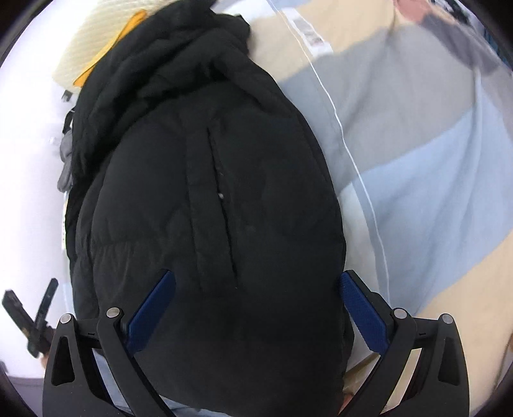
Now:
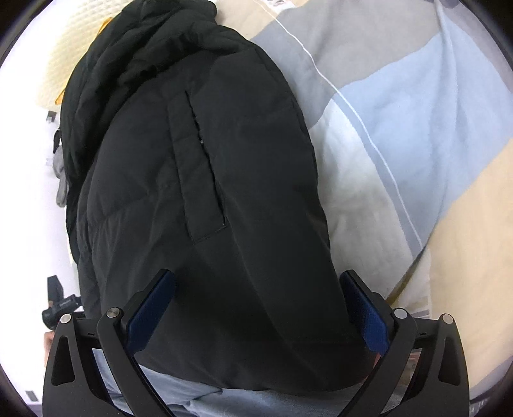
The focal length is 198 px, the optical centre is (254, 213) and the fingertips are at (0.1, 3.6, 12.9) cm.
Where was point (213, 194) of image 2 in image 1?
[228, 259]
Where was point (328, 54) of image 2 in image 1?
[359, 124]
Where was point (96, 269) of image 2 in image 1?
[97, 285]
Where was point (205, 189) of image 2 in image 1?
[220, 250]
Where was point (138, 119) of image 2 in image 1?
[154, 146]
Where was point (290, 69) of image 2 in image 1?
[318, 133]
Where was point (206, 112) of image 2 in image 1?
[228, 163]
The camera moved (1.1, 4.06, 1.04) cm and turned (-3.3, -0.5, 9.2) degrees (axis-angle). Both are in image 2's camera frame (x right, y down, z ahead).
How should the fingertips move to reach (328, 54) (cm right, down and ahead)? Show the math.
Same point in image 1: (359, 124)
Lens distortion: too large to triangulate
Depth ≈ 11.3 cm
Right of the camera ≈ 6.0 cm
Down from the camera ≈ -13.0 cm
From the fingertips = (right, down, depth) - fingertips = (6.0, -13.0, 11.3) - (0.1, 3.6, 12.9) = (5.9, -16.6, -1.6) cm
Between the fingers? no
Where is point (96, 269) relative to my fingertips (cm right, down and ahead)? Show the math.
Same point in image 1: (97, 285)
Lens distortion: too large to triangulate
Depth ≈ 17.3 cm
Right of the camera ≈ -19.1 cm
Down from the camera ≈ 6.8 cm
From the fingertips = (right, down, depth) - fingertips = (-19.1, 6.8, 17.3) - (0.1, 3.6, 12.9) = (-19.2, 3.2, 4.4) cm
Between the fingers? no
